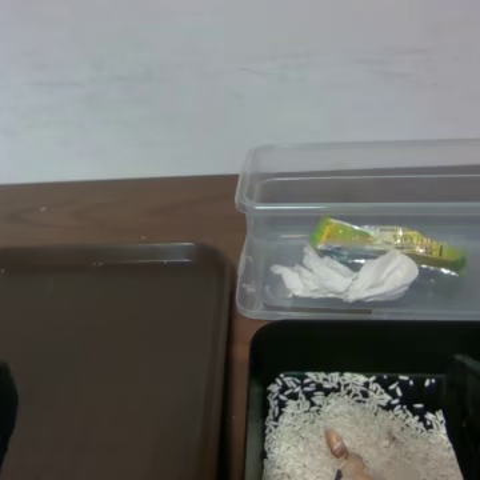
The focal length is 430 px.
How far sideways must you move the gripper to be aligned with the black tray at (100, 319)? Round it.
Left by 0.10m.
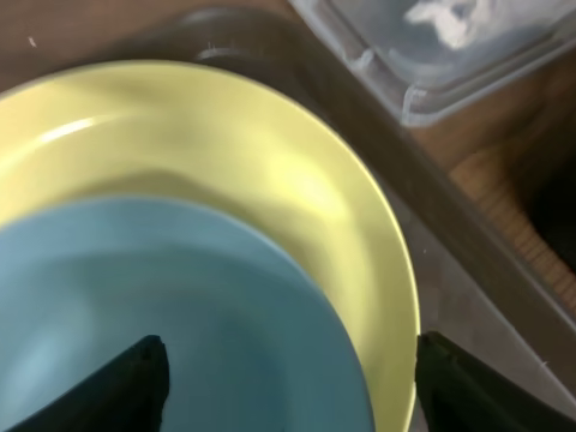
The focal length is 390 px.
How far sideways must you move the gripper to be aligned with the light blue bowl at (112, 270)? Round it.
Left by 0.06m.
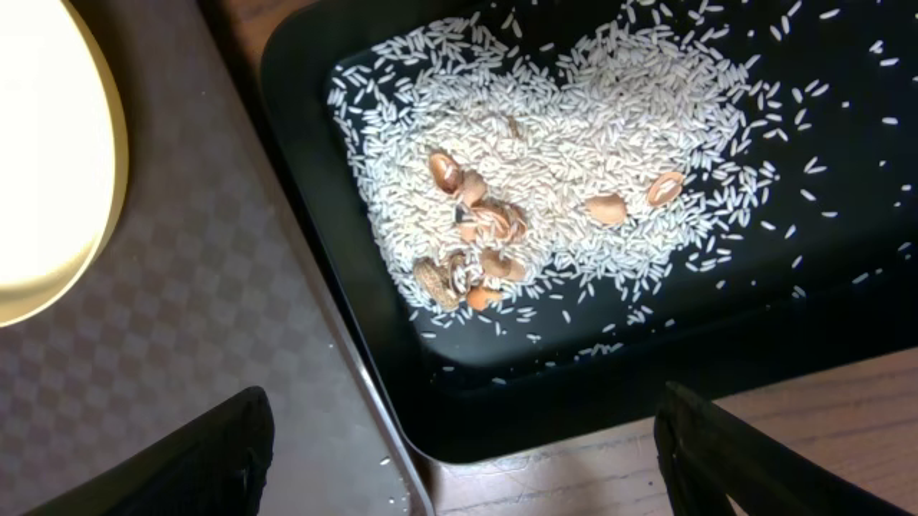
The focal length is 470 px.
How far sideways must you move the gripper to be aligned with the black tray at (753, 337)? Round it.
Right by 0.13m.
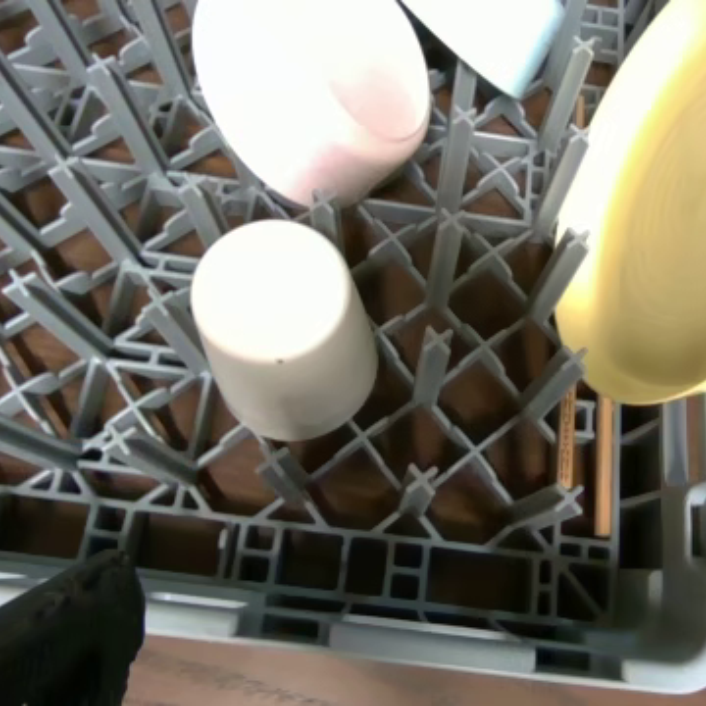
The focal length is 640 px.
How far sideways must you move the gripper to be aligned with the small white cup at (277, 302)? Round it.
Left by 0.06m.
